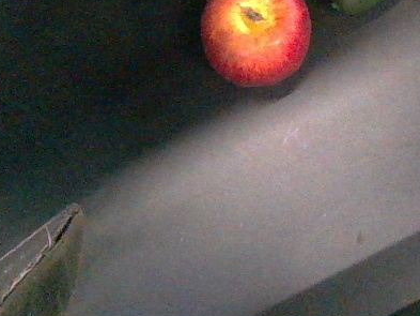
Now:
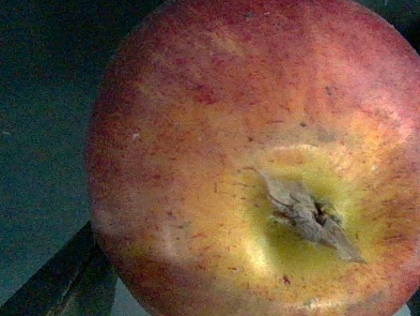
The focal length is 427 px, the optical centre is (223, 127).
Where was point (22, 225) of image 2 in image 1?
[124, 131]
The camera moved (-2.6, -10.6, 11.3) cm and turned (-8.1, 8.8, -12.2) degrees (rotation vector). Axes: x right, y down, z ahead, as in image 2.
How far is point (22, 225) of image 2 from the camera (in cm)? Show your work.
Same point in image 1: (124, 131)
Lens distortion: small
Corrected for the turn = (124, 131) rotated by (8.1, -8.8, 12.2) degrees = (59, 40)
Parallax in y = 40 - 225 = -185 px
Pixels from centre = 40 - 127 = -87 px
Depth = (focal length * move down - pixels from centre * move ahead) / parallax = (427 * (-10.6) - (-87) * 11.3) / (-185) = (-4526.2 - (-983.1)) / (-185) = -3543.1 / (-185) = 19.2 cm
